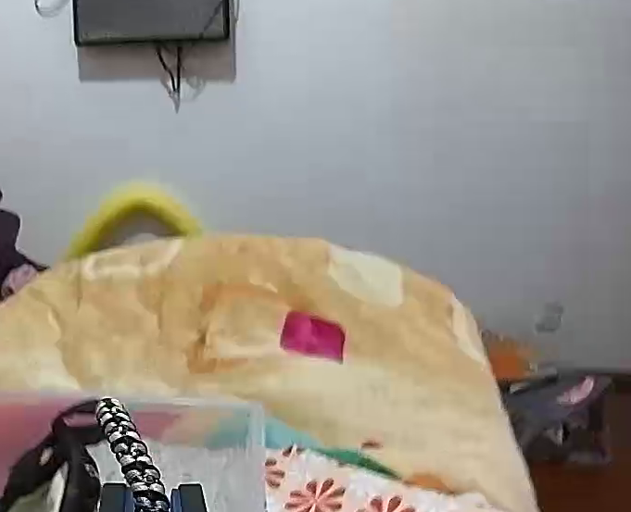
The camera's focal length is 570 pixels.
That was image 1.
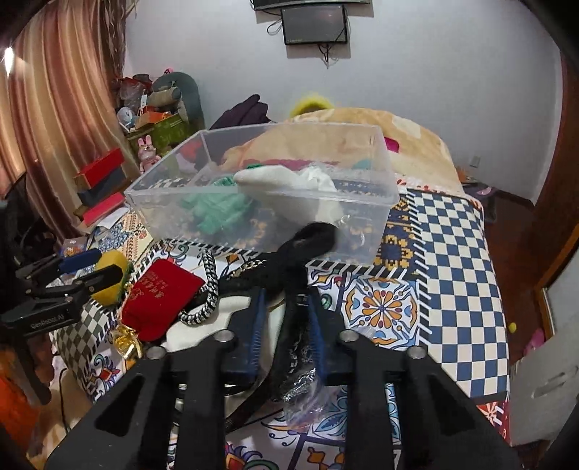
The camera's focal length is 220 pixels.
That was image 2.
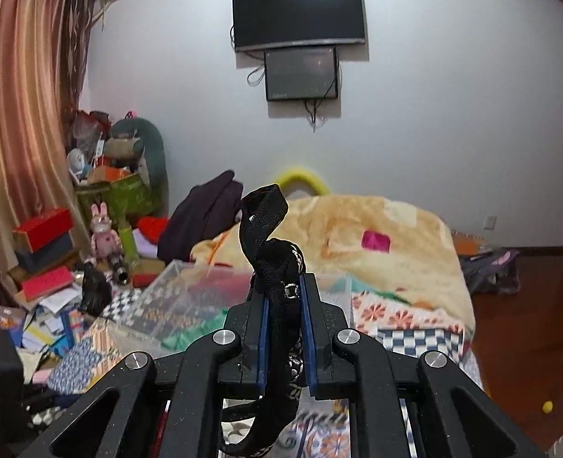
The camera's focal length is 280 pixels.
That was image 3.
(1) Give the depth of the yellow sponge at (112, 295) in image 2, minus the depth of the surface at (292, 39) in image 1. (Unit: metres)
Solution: -1.27 metres.
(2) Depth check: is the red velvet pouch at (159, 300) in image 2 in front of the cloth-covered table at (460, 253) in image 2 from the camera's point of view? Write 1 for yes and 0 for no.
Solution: 1
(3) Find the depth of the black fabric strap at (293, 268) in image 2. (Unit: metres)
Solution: 0.12 metres.
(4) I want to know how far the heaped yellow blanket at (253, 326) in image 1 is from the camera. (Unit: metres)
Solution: 0.73 metres.
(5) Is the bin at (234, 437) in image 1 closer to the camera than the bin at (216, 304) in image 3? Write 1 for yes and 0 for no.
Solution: 1
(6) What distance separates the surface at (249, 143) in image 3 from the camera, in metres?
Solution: 1.63 metres.
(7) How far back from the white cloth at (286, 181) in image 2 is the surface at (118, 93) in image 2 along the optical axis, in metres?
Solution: 1.10 metres.
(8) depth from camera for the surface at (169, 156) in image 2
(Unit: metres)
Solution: 0.24 metres.
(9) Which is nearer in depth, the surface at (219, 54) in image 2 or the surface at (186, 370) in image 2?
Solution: The surface at (186, 370) in image 2.
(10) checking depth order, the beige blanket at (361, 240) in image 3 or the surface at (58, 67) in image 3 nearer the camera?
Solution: The beige blanket at (361, 240) in image 3.
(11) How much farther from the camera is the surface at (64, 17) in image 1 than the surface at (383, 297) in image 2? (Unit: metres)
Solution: 1.19 metres.
